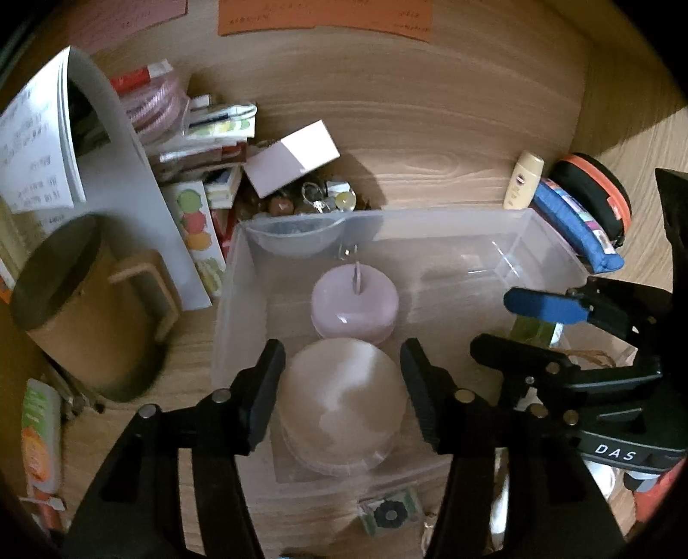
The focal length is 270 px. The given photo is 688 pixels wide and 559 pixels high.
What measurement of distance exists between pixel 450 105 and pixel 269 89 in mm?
199

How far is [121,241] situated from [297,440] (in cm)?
16.7

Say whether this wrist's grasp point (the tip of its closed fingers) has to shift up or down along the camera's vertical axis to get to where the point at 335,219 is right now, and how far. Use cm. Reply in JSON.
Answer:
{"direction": "up", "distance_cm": 7.4}

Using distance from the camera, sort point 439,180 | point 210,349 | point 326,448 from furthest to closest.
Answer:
point 439,180
point 210,349
point 326,448

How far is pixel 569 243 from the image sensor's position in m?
0.259

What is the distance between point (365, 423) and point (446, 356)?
11.6cm

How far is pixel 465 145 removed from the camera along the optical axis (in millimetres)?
279

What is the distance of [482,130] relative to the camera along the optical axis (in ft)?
0.872

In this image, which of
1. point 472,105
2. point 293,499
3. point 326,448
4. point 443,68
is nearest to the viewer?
point 326,448

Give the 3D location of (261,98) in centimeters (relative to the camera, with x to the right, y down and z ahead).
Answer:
(-7.7, -16.8, 19.7)

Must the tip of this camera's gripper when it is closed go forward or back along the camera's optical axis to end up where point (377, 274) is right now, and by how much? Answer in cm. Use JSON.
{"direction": "forward", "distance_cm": 4.9}

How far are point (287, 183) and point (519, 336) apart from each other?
0.202 metres

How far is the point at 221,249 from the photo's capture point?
0.599ft

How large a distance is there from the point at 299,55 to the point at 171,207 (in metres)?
0.175

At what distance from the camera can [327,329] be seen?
16.3 centimetres

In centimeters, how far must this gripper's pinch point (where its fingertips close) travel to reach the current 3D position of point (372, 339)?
4.0

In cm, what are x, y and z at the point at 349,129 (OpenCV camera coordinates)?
(0.6, -15.3, 24.3)

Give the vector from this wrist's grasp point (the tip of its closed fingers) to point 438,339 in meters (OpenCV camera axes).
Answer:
(0.074, 0.014, 0.062)

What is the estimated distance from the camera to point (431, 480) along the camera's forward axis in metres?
0.121

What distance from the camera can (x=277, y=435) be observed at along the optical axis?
0.141m

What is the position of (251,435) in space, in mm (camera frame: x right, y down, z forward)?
(-28, 47, 66)

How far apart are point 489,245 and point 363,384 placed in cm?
19.1

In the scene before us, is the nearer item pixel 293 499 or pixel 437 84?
pixel 293 499

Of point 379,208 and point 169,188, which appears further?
point 379,208

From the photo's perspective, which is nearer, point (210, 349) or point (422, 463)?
point (422, 463)

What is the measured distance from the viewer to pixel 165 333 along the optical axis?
0.158 metres

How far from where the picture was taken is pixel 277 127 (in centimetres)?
22.3
